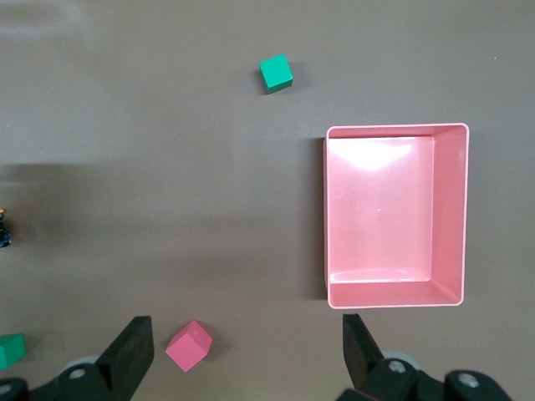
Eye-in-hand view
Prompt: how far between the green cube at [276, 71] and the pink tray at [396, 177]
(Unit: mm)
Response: Best guess: 314 mm.

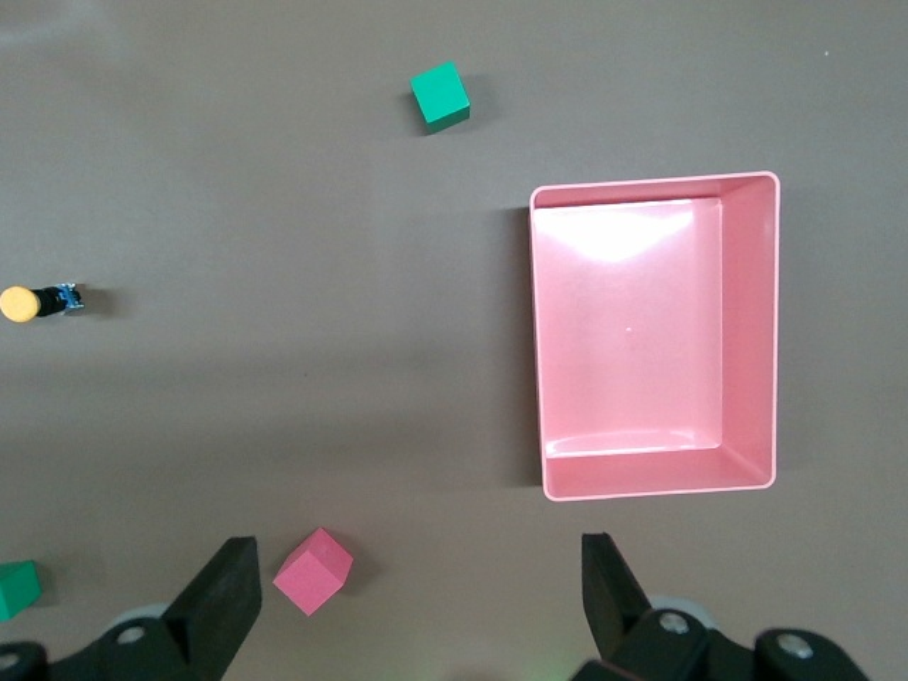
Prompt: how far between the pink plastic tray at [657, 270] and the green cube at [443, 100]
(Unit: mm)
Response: Best guess: 306 mm.

